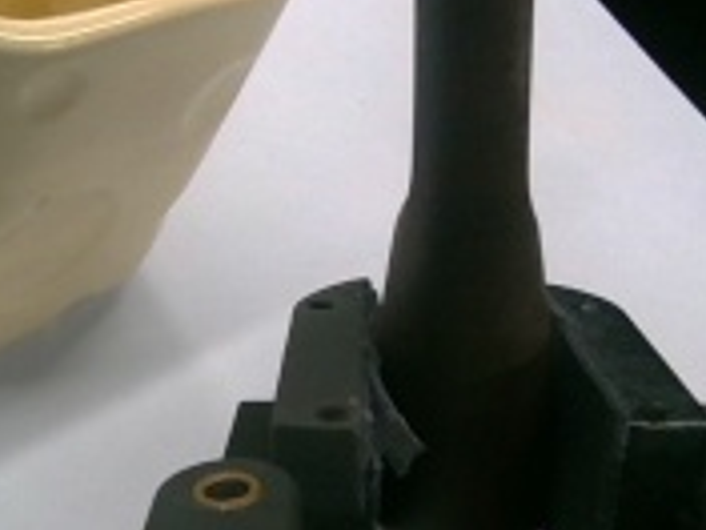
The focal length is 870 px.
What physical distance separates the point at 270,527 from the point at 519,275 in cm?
3.6

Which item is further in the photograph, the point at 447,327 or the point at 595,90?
the point at 595,90

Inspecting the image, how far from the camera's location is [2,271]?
0.170m

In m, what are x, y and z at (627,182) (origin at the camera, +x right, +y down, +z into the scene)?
(0.124, -0.036, 0.396)

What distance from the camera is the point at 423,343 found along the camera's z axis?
0.288ft

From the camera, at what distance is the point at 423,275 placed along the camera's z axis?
87 millimetres

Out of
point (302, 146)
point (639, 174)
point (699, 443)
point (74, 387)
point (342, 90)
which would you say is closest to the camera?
point (699, 443)

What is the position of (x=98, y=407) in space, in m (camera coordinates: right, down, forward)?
(-0.064, 0.036, 0.215)

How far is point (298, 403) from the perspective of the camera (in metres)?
0.080

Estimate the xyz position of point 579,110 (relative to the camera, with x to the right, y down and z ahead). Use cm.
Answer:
(10.6, -7.1, 41.3)

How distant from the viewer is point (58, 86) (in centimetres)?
13.3

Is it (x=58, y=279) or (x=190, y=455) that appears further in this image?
(x=190, y=455)

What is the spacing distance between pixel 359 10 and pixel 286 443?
1.044 feet

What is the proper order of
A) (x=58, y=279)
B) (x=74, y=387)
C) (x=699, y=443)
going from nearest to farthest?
(x=699, y=443) → (x=58, y=279) → (x=74, y=387)

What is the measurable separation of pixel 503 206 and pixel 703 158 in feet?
1.302

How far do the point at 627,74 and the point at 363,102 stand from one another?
0.186 meters

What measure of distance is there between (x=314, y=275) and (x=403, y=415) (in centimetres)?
18.7

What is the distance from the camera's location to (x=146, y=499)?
0.680 feet

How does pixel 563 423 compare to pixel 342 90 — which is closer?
pixel 563 423

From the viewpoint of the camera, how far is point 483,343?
0.086 m

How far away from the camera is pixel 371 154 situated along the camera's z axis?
0.322 metres

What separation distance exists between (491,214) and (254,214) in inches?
7.79

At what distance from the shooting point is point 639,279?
35.9 cm
